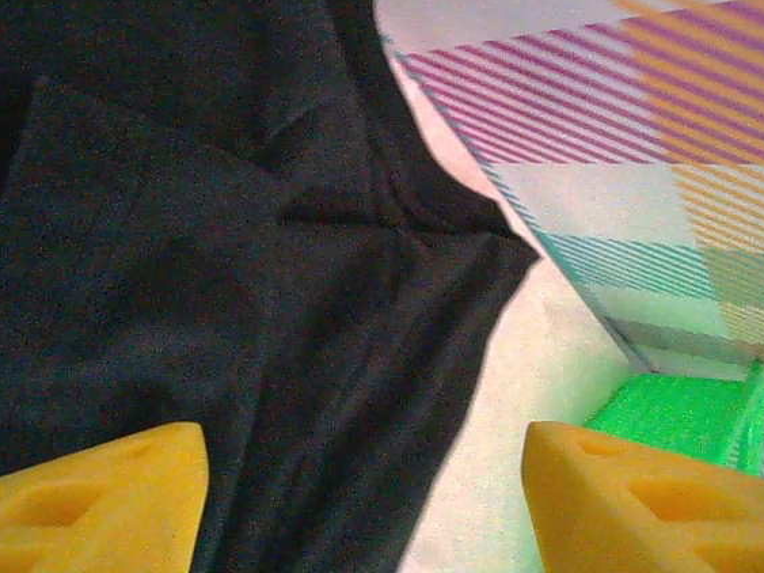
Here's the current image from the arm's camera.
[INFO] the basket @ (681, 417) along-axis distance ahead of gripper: 22.6 cm
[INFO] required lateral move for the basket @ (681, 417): right
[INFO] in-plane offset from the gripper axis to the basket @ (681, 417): 23.7 cm to the right; 20.9 cm down
